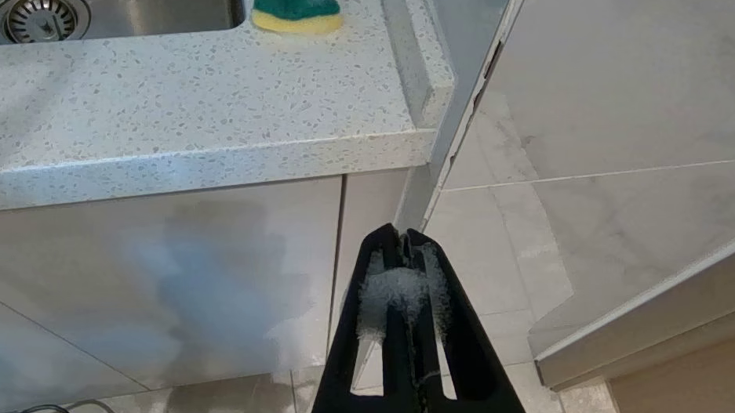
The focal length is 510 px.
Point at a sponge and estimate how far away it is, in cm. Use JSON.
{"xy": [296, 8], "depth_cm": 31.6}
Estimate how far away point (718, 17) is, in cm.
23.0
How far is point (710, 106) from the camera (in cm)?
29.6
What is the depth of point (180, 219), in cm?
37.5
